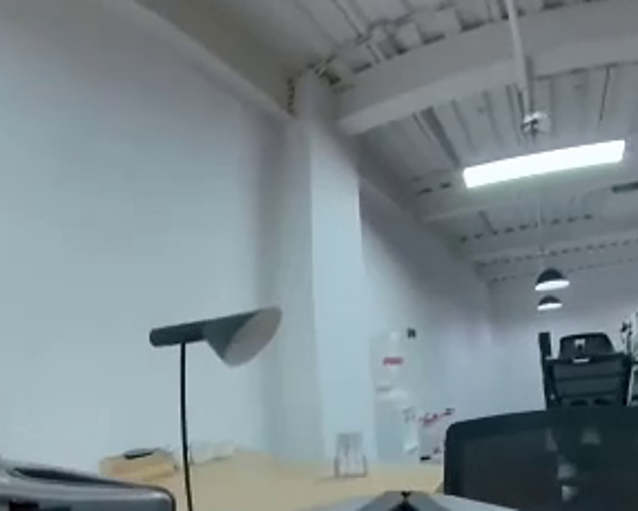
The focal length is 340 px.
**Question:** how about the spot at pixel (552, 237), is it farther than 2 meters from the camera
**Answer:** yes

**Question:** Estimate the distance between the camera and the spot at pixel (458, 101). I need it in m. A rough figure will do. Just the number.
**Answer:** 2.4

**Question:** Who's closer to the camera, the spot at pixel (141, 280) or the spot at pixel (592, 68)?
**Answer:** spot at pixel (141, 280)

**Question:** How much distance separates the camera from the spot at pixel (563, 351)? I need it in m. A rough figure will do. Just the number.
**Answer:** 1.5

